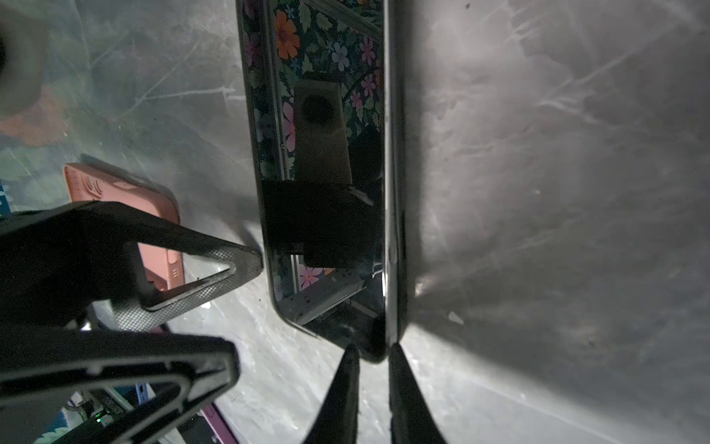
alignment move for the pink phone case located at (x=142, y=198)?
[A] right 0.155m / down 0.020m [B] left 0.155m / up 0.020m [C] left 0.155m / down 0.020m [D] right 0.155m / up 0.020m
B

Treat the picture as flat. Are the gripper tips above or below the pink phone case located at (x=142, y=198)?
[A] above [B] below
B

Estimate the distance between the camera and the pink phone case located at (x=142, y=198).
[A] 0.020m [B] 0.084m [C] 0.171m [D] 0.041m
C

